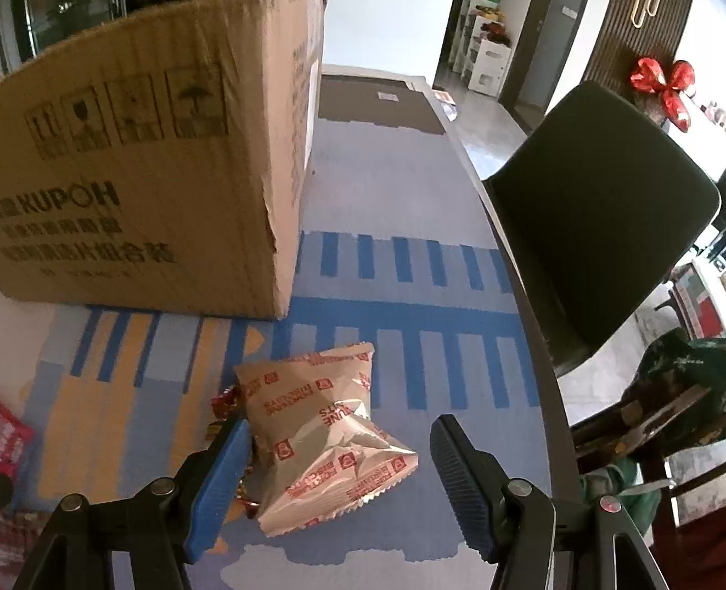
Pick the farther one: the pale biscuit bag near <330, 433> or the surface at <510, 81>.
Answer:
the surface at <510, 81>
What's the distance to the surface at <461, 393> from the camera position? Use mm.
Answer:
~166 mm
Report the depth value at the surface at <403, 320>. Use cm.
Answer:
~18.8 cm
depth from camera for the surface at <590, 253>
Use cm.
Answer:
~45.8 cm
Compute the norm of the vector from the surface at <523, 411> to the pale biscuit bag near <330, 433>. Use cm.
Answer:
~11.5 cm
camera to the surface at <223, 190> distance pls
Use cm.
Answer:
~10.1 cm
